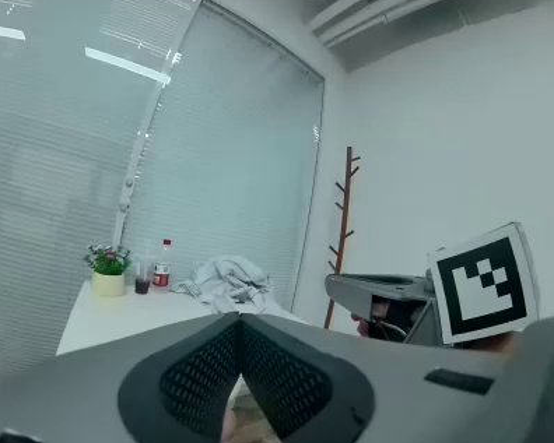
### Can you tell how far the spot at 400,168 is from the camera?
It's roughly 126.5 centimetres from the lens.

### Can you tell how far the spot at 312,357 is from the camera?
It's roughly 6.7 centimetres from the lens.

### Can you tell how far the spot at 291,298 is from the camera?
It's roughly 139.8 centimetres from the lens.

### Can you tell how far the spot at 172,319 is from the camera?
It's roughly 58.5 centimetres from the lens.

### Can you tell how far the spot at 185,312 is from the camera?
It's roughly 66.1 centimetres from the lens.

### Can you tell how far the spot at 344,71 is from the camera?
It's roughly 166.8 centimetres from the lens.

